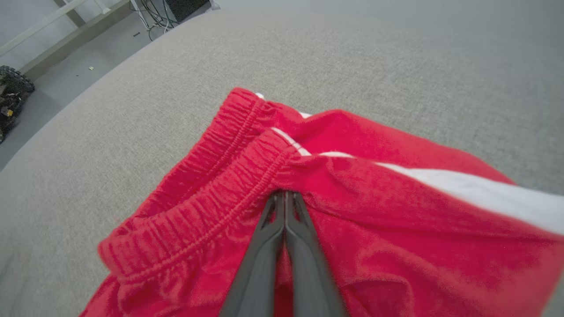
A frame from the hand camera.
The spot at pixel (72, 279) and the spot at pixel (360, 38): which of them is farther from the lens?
The spot at pixel (360, 38)

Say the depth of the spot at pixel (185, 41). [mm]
311mm

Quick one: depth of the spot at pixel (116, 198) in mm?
154mm

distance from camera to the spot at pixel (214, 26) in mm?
324mm

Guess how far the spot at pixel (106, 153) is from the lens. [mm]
190mm

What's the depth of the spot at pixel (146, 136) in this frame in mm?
187mm

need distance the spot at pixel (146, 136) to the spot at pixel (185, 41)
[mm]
196mm

